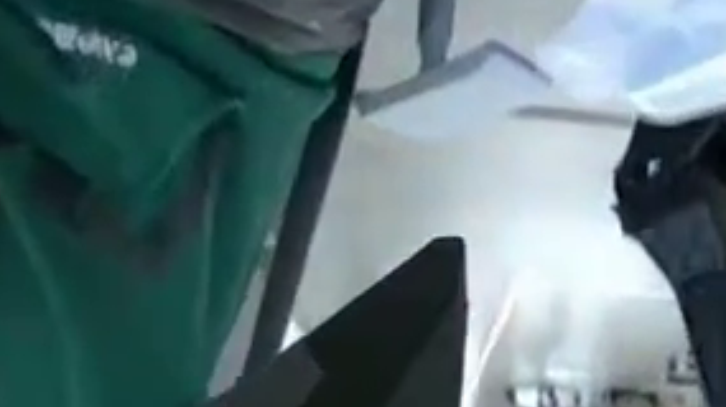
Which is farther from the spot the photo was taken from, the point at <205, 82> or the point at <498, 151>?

Looks like the point at <498, 151>.

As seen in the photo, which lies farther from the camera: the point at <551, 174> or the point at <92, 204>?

The point at <551, 174> is the farther one.

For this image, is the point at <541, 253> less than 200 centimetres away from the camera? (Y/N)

N

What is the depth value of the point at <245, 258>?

Roughly 89.0 centimetres from the viewpoint.

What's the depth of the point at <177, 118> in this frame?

Roughly 82.4 centimetres.

